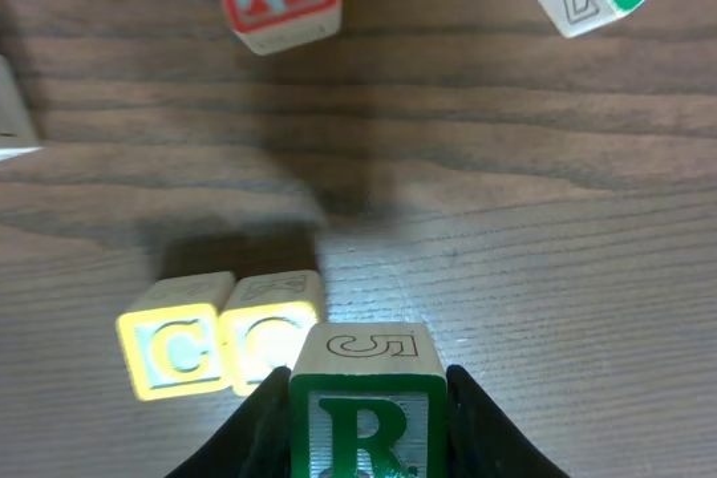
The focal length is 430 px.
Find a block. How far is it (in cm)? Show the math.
Position in the image: (367, 380)
Endpoints: (290, 400), (445, 400)
Apparent size = 445 - 290 = 155 px
Physical size ≈ 2.8 cm
Distance = focal length · physical size / apparent size = 430 · 2.8 / 155 = 7.8 cm
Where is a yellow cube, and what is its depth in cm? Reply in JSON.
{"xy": [275, 303], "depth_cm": 13.1}
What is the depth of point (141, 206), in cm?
15.1
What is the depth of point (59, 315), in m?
0.158
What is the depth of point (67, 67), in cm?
13.8
